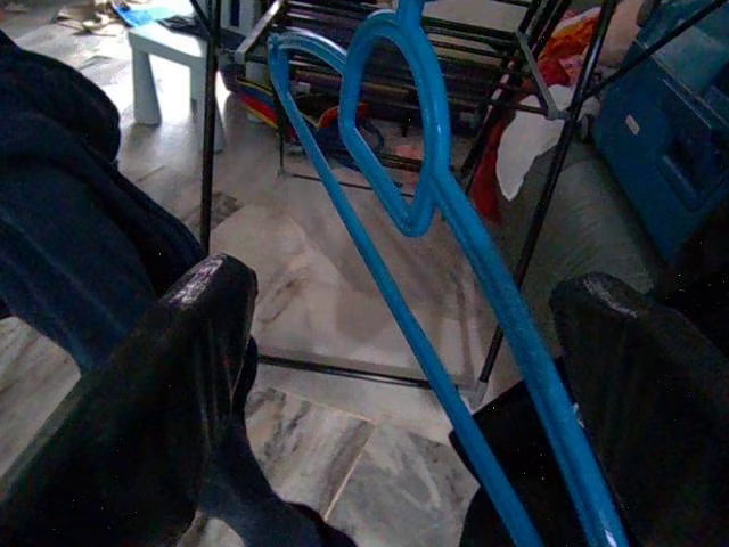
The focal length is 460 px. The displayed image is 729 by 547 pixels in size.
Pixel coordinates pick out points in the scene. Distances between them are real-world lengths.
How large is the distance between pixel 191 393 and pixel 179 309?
13 mm

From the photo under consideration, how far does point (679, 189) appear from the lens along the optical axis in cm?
64.5

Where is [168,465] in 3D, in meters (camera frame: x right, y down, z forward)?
(-0.028, 0.028, 0.064)

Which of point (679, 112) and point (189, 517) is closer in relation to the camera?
point (189, 517)

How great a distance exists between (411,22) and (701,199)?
644mm

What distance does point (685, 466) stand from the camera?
0.064 m

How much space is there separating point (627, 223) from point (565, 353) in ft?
2.393

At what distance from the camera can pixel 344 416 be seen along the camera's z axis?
0.823m

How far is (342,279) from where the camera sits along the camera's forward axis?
40.20 inches

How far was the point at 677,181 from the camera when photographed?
2.133 ft

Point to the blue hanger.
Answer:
(410, 171)

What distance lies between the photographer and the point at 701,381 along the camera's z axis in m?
0.062

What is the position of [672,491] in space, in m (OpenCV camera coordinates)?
(0.044, 0.032, 0.066)

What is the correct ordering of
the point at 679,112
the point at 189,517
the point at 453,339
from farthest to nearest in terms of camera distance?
the point at 453,339 → the point at 679,112 → the point at 189,517

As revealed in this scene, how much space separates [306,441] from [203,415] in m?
0.769

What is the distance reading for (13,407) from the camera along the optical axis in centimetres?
77.0

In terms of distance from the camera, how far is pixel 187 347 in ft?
0.221

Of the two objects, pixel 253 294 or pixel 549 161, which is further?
pixel 549 161
